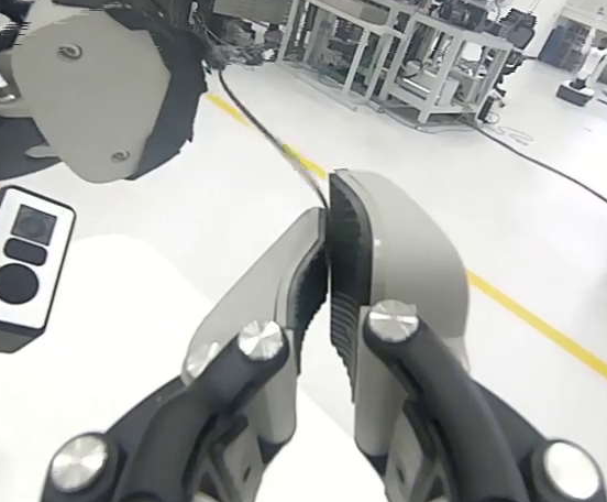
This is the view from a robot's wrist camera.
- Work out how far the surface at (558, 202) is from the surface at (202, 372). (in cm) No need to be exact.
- 378 cm
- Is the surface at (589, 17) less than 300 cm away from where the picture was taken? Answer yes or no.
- No
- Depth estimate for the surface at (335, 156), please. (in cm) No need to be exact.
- 284 cm
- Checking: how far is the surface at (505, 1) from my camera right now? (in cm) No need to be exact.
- 377 cm
